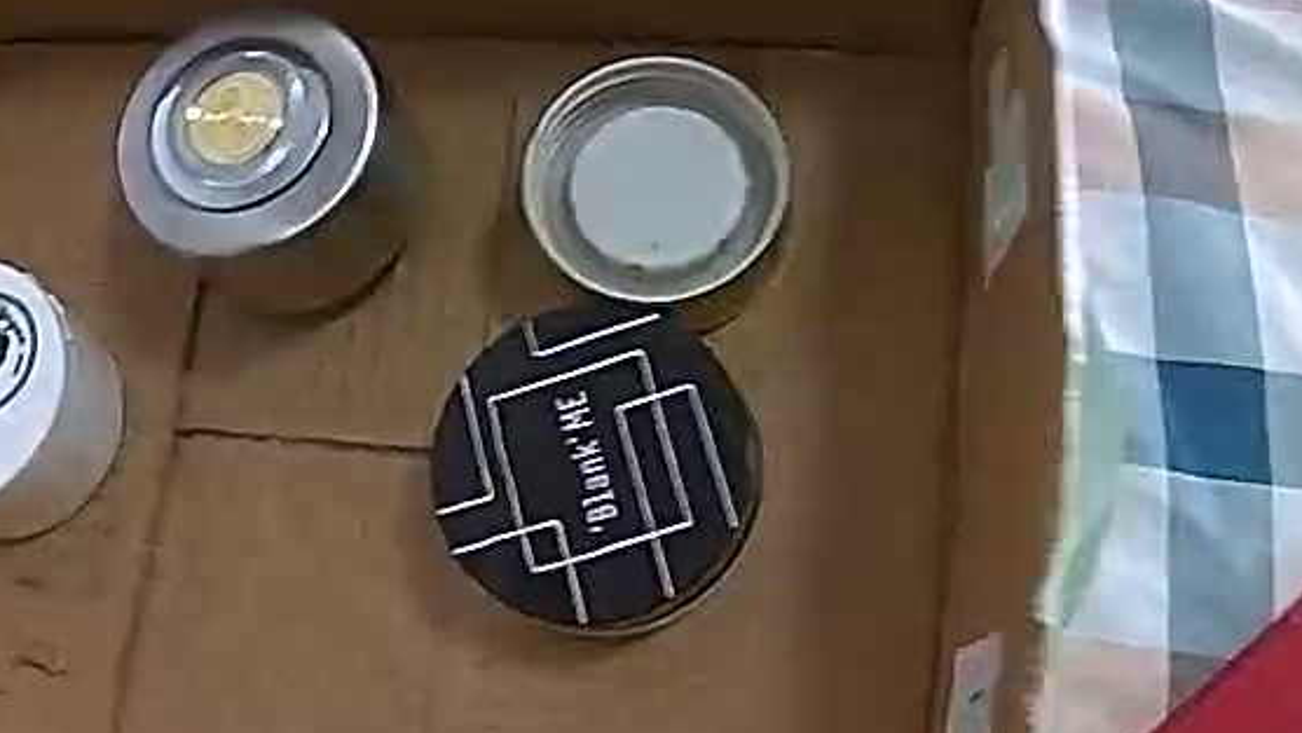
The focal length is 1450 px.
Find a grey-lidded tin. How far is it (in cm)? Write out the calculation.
Position in the image: (656, 181)
Endpoints: (521, 181), (787, 181)
Size in the image = 787 - 521 = 266 px
Actual size ≈ 6.4 cm
Depth = focal length · actual size / size in the image = 1450 · 6.4 / 266 = 34.9 cm
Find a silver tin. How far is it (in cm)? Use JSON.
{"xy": [251, 139], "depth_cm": 33.3}
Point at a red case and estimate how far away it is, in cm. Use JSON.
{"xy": [1270, 708], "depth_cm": 30.9}
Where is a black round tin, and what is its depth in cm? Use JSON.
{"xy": [598, 467], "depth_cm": 32.3}
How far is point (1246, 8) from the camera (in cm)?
34.6
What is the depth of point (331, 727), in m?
0.353
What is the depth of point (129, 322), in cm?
38.9
